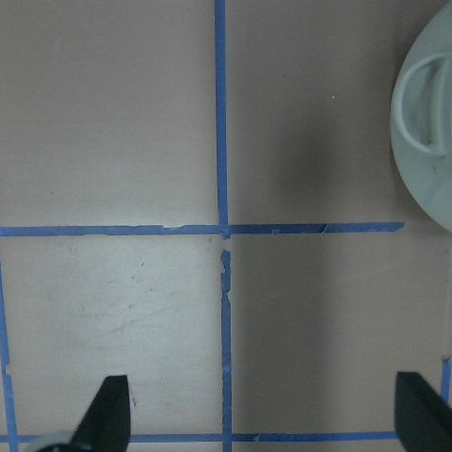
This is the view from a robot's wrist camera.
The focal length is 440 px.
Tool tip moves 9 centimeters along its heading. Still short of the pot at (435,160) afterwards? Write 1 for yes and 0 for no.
1
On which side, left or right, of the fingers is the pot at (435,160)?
right
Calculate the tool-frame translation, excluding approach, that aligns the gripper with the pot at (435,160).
14.6 centimeters to the right / 8.8 centimeters up
